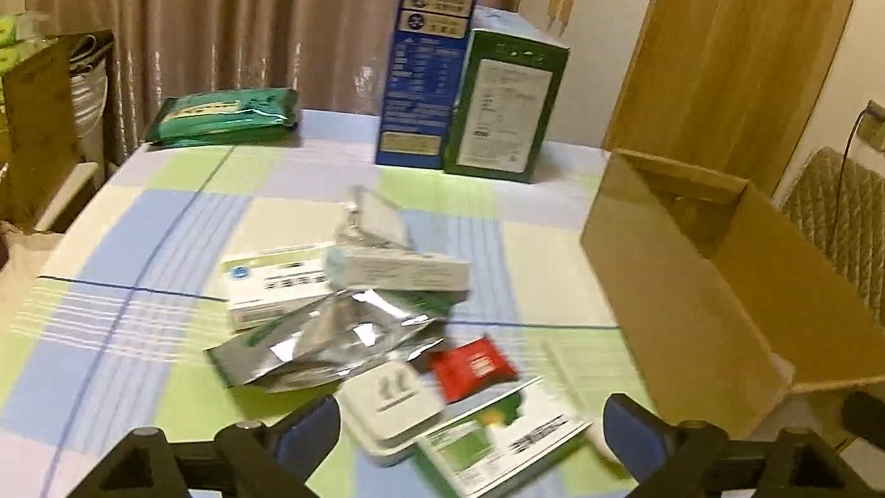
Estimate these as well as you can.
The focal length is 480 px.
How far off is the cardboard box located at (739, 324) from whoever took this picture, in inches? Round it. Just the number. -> 11
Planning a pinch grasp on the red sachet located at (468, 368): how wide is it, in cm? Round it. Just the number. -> 4
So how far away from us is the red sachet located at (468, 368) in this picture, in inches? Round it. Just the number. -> 14
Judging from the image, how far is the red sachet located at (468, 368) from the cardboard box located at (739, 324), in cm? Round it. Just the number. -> 20
